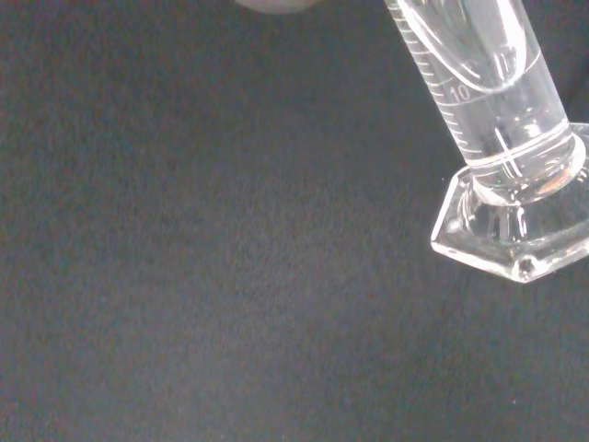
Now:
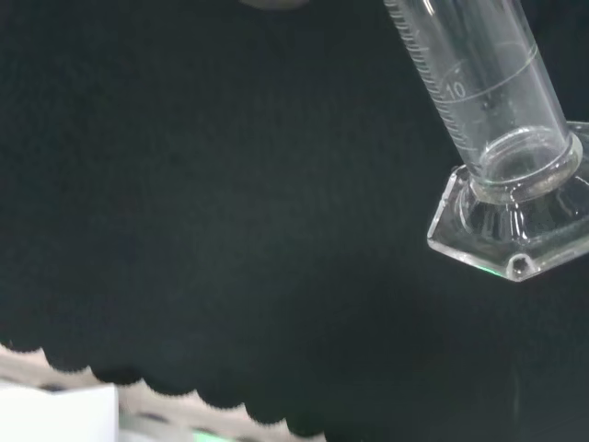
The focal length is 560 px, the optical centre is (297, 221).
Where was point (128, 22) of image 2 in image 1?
[118, 67]
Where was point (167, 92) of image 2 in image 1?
[160, 144]
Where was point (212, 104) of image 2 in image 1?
[209, 157]
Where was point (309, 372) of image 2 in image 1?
out of view
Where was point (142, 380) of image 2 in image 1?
out of view
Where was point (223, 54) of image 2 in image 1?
[221, 102]
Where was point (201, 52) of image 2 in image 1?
[196, 99]
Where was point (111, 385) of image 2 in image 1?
out of view
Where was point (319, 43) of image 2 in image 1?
[329, 88]
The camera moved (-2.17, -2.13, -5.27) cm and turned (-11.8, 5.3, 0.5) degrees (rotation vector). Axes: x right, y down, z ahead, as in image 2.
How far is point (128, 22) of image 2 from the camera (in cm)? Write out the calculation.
Match in image 1: (118, 67)
Lens distortion: small
Without the rotation = (118, 67) rotated by (11.8, -5.3, -0.5) degrees = (38, -73)
Shift in y = -73 - 22 = -95 px
Pixels from centre = -73 - 221 = -294 px
Depth = (focal length * move down - pixels from centre * move ahead) / shift = (560 * (-2.13) - (-294) * (-5.27)) / (-95) = (-1192.8 - 1549.38) / (-95) = -2742.18 / (-95) = 28.9 cm
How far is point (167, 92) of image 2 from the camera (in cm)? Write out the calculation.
Match in image 1: (160, 144)
Lens distortion: small
Without the rotation = (160, 144) rotated by (11.8, -5.3, -0.5) degrees = (93, 19)
Shift in x = 93 - 167 = -74 px
Pixels from centre = 93 - 297 = -204 px
Depth = (focal length * move right - pixels from centre * move ahead) / shift = (560 * (-2.17) - (-204) * (-5.27)) / (-74) = (-1215.2 - 1075.08) / (-74) = -2290.28 / (-74) = 30.9 cm
